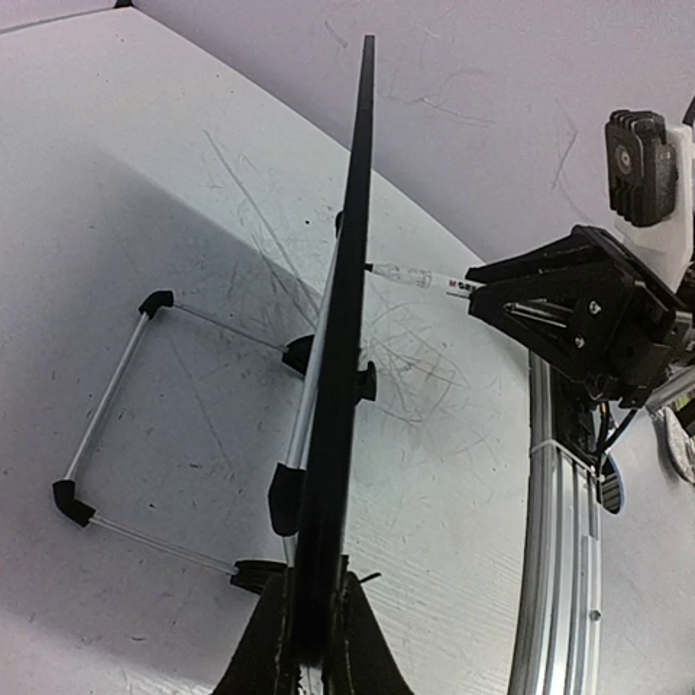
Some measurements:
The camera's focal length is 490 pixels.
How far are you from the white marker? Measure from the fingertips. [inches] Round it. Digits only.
7
